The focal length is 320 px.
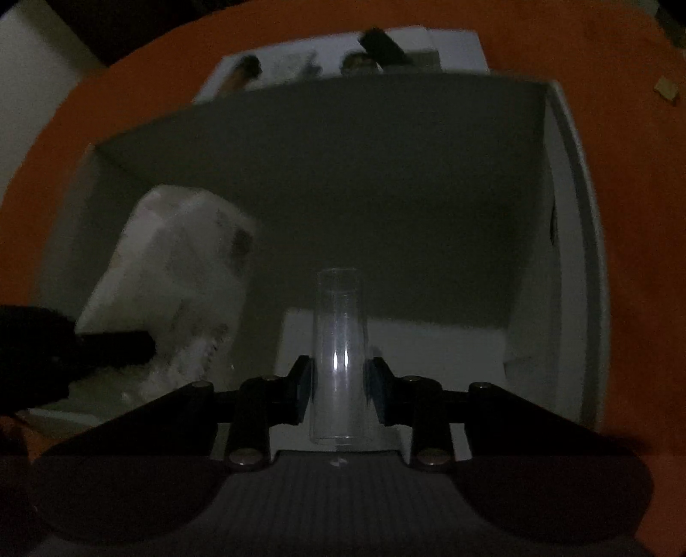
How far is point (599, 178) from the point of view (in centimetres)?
21.2

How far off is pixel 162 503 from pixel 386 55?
31.6 centimetres

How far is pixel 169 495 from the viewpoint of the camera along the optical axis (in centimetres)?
4.4

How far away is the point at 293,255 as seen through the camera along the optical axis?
0.262m

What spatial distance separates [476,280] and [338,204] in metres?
0.128

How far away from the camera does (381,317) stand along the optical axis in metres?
0.228

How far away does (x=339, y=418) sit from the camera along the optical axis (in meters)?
0.108

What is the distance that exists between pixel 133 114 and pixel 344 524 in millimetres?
681

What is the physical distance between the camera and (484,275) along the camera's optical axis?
0.711ft

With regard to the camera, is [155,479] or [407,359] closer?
[155,479]

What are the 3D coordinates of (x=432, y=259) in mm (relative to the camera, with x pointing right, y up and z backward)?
(64, 22, -230)

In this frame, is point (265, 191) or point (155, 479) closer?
point (155, 479)

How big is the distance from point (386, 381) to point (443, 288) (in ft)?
0.460

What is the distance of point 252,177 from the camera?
0.248 meters

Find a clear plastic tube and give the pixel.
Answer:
(339, 343)

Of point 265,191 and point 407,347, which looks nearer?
point 407,347

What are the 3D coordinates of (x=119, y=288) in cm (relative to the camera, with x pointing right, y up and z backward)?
(-13.3, 0.0, -15.6)

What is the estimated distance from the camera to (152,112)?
420mm
